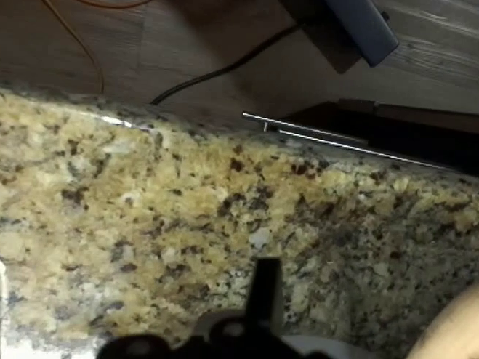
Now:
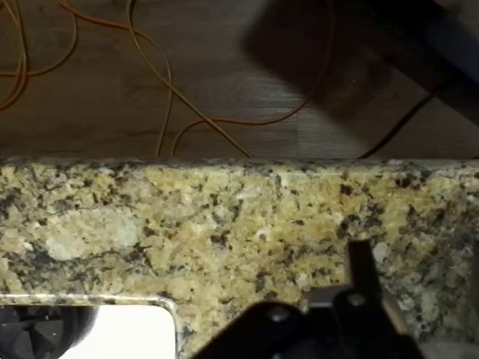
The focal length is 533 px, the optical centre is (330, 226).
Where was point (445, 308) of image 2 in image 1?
[314, 301]
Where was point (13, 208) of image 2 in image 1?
out of view
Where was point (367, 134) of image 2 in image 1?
[223, 50]
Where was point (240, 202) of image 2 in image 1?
[107, 156]
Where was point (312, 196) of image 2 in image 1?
[196, 165]
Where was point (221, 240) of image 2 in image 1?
[75, 196]
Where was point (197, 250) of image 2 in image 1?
[41, 204]
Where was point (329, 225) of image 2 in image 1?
[210, 201]
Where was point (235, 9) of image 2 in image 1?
out of view
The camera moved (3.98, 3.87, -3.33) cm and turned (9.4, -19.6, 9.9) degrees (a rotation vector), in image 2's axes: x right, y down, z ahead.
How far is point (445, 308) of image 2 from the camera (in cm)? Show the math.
In image 1: (314, 301)
Lens distortion: small
Corrected for the turn = (314, 301) rotated by (-9.4, 19.6, -9.9) degrees = (528, 385)
Parallax in x = 528 - 445 = 83 px
Pixels from centre = 528 - 330 = 198 px
Depth = (focal length × move right - pixels from centre × move ahead) / parallax = (533 × 3.98 - 198 × (-3.33)) / 83 = (2121.34 - (-659.34)) / 83 = 2780.68 / 83 = 33.5 cm
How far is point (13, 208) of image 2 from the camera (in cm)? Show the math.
In image 1: out of view, so can't triangulate
Estimated depth ≈ 34.3 cm
